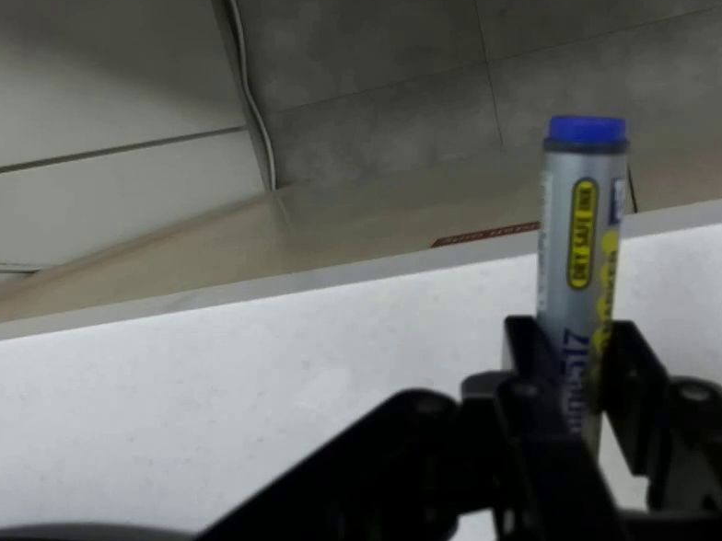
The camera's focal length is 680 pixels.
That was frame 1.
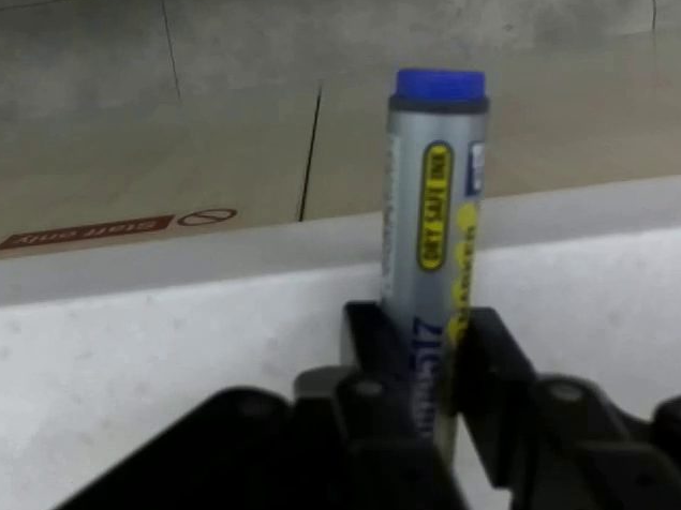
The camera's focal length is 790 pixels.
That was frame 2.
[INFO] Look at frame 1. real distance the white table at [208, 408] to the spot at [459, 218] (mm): 217
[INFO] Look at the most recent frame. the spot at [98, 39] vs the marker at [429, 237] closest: marker at [429, 237]
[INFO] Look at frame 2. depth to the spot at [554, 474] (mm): 115
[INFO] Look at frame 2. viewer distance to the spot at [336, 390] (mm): 129
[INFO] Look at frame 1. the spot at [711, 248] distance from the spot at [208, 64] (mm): 998
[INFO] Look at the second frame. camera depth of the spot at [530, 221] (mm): 192
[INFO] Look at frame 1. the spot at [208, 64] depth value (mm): 1116
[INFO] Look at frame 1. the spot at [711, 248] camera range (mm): 243
